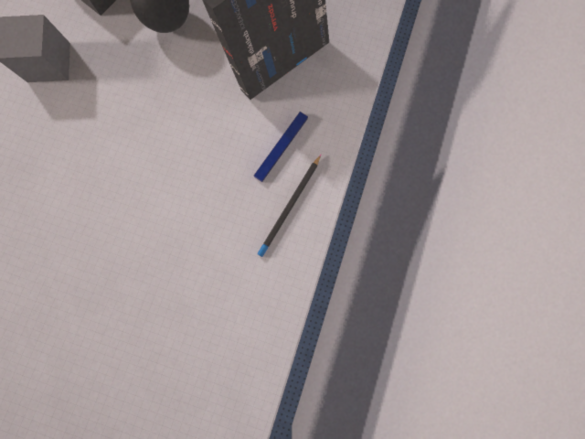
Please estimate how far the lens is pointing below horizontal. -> 81 degrees.
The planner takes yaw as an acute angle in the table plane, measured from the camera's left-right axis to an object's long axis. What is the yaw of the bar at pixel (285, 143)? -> 56 degrees.
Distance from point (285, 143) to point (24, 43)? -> 302mm.
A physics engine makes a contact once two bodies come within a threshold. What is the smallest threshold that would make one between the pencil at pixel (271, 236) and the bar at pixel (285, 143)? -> 35mm.
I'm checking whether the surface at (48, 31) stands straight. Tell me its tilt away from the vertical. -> 0 degrees.
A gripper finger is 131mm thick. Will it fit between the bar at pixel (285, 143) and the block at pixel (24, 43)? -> Yes.
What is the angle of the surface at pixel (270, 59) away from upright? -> 16 degrees.
